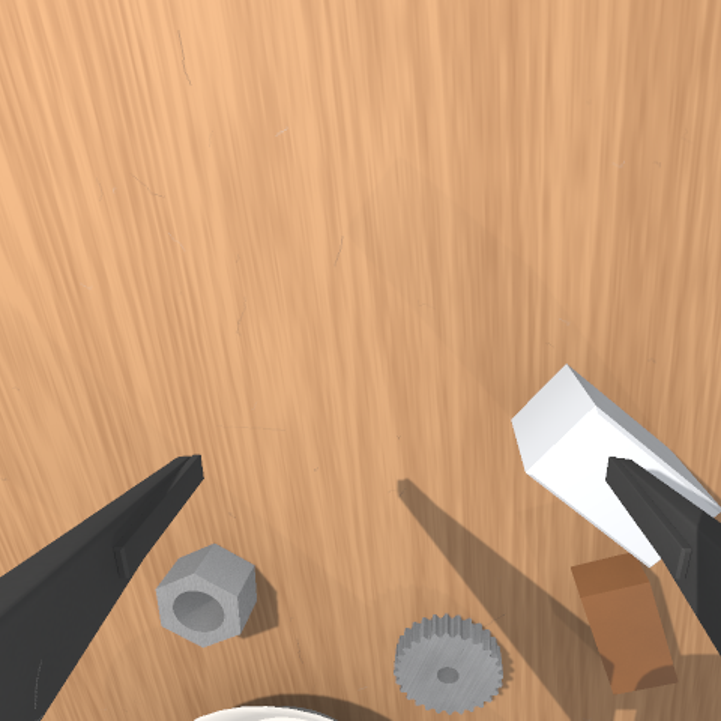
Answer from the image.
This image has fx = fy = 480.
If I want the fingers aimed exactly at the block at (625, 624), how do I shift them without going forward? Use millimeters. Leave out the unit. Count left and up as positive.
[-95, -109]
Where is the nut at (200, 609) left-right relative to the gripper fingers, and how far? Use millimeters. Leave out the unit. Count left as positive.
103
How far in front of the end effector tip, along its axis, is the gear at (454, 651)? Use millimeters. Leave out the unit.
66
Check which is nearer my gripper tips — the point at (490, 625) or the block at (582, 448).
block at (582, 448)
